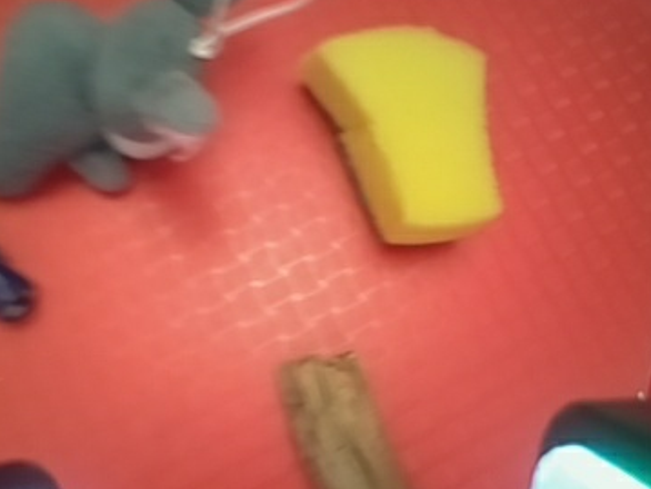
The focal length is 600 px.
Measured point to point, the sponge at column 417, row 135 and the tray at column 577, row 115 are 0.070 m apart.
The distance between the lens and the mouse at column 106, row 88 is 0.131 m.
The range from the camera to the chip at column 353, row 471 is 0.138 m.
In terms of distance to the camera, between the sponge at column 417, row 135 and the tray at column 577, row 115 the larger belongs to the tray.
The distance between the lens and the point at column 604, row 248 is 0.179 m.
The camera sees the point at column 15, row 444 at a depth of 0.146 m.
